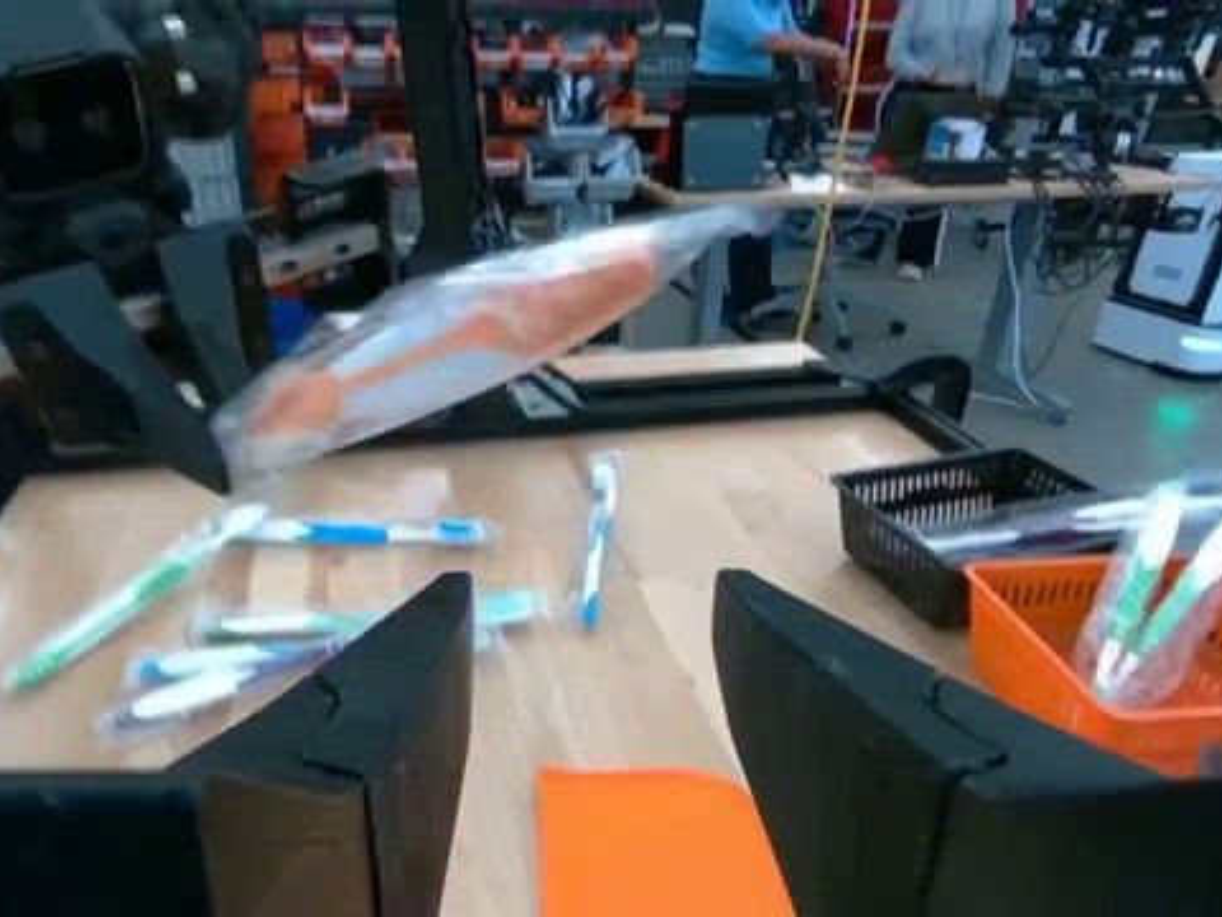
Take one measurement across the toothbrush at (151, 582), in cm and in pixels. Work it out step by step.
Real size ≈ 19.3 cm
Edges: (8, 689), (258, 504)
Apparent size = sqrt((258 - 8)^2 + (689 - 504)^2) = 311 px
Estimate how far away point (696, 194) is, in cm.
218.1
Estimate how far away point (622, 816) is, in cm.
35.4
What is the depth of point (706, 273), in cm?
258.9
